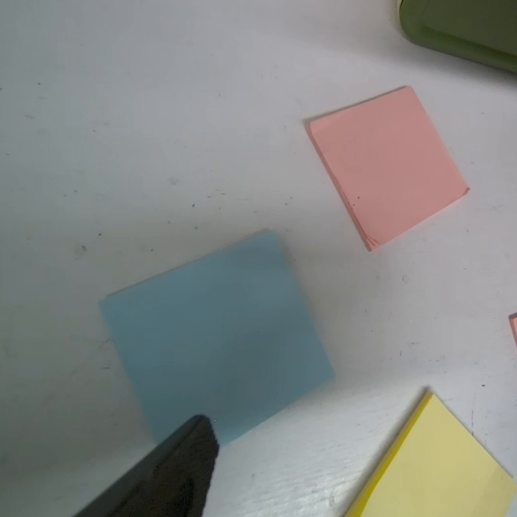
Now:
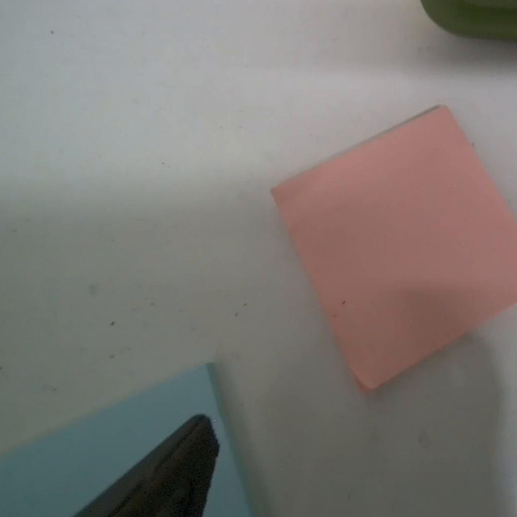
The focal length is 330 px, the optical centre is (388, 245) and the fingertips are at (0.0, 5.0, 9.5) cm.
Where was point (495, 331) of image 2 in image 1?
[439, 219]
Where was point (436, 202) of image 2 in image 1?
[407, 143]
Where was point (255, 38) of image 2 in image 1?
[281, 16]
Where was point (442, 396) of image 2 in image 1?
[415, 253]
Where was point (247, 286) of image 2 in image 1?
[292, 185]
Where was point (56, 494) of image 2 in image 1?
[169, 317]
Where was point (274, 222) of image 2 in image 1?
[306, 144]
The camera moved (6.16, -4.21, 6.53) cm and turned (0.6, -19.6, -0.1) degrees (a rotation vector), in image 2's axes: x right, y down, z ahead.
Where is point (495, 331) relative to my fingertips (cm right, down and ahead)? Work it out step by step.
In image 1: (439, 219)
Lens distortion: small
With the camera's turn undone = (439, 219) rotated by (-0.6, 19.6, 0.1) degrees = (566, 220)
Disparity in y = 220 − 331 = -111 px
Pixels from centre = 220 − 245 = -25 px
Depth = (focal length × move down − pixels from centre × move ahead) ÷ disparity = (330 × (-4.21) − (-25) × 6.53) ÷ (-111) = (-1389.3 − (-163.25)) ÷ (-111) = -1226.05 ÷ (-111) = 11.0 cm
Right of the camera ≈ 3.6 cm
Down from the camera ≈ 2.7 cm
Offset = (right, down, depth) − fingertips = (3.6, 2.7, 11.0) − (0.0, 5.0, 9.5) = (3.6, -2.3, 1.5) cm
Between the fingers? no
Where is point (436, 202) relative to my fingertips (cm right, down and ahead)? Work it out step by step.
In image 1: (407, 143)
Lens distortion: small
With the camera's turn undone = (407, 143) rotated by (-0.6, 19.6, 0.1) degrees = (527, 139)
Disparity in x = 527 − 436 = 91 px
Pixels from centre = 527 − 388 = 139 px
Depth = (focal length × move right − pixels from centre × move ahead) ÷ disparity = (330 × 6.16 − 139 × 6.53) ÷ 91 = (2032.8 − 907.67) ÷ 91 = 1125.13 ÷ 91 = 12.4 cm
Right of the camera = (x − centre x) × depth ÷ focal length = (436 − 388) × 12.4 ÷ 330 = 1.8 cm
Down from the camera = (y − centre y) × depth ÷ focal length = (202 − 245) × 12.4 ÷ 330 = -1.6 cm
Offset = (right, down, depth) − fingertips = (1.8, -1.6, 12.4) − (0.0, 5.0, 9.5) = (1.8, -6.6, 2.9) cm
Between the fingers? no
